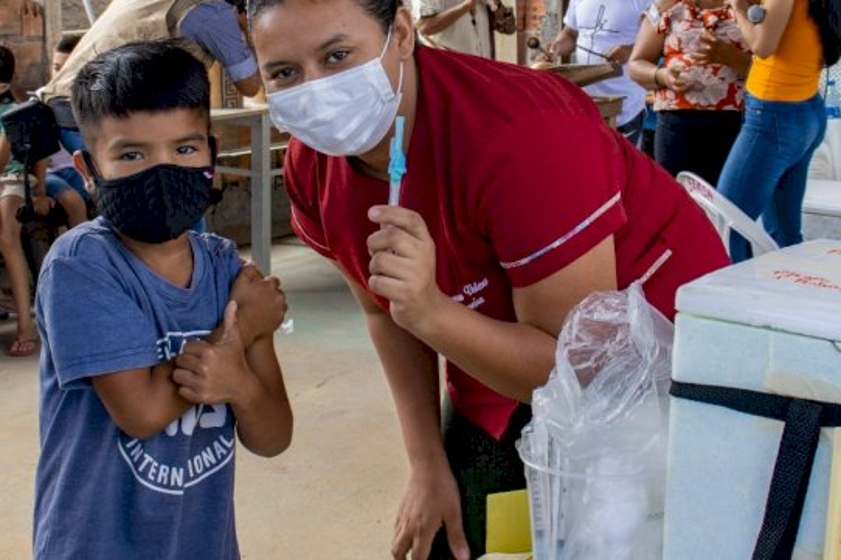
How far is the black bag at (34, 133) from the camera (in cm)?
436.3
